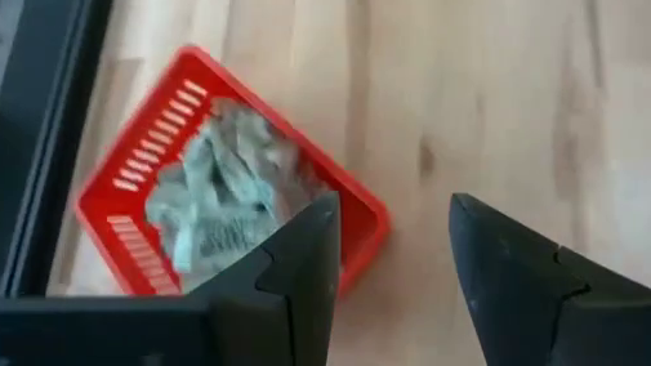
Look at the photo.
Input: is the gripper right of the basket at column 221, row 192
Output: Yes
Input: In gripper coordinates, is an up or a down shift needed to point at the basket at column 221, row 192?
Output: down
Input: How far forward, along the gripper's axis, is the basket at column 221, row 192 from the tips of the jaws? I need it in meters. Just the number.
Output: 0.090
